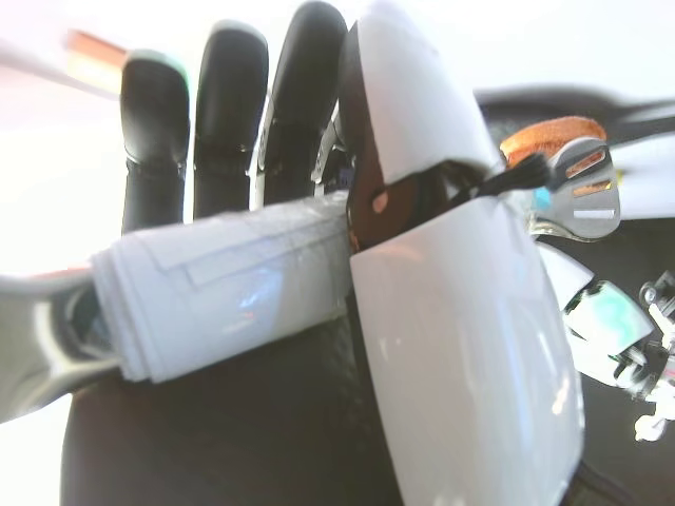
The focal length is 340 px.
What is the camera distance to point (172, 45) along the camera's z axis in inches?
6.94

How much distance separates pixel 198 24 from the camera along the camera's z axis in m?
0.164
